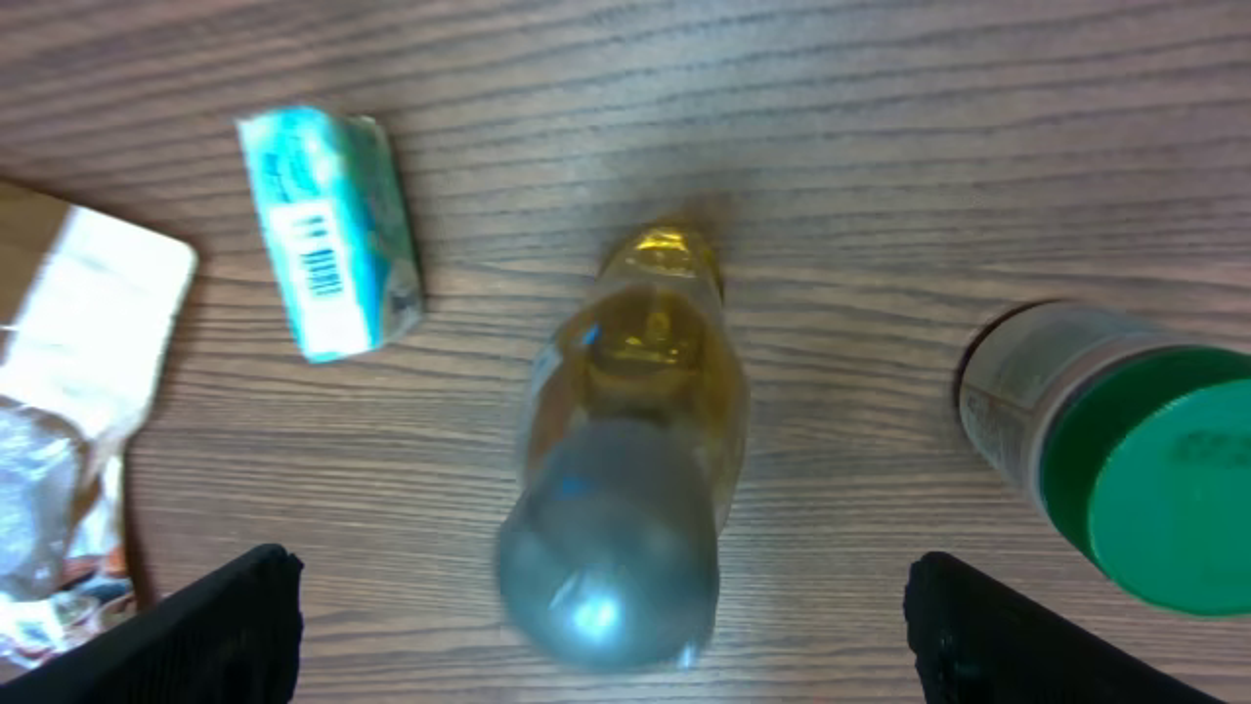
If the yellow bottle @ x=636, y=411 should be pushed away from the lid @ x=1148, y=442, do the fingers go on its right or left side in the camera image?
Answer: Right
Suppose the lens is sharp at the distance of the yellow bottle @ x=636, y=411. Is the lid blurry from being in front of the focus or behind the focus?
Answer: Behind the focus
Sorting objects by depth in ascending order, with depth measured from the camera, which comes first, the yellow bottle @ x=636, y=411 or the lid?
Answer: The yellow bottle
Does moving the yellow bottle @ x=636, y=411 a short way to the left in the image take it farther from the lid?
Answer: Yes
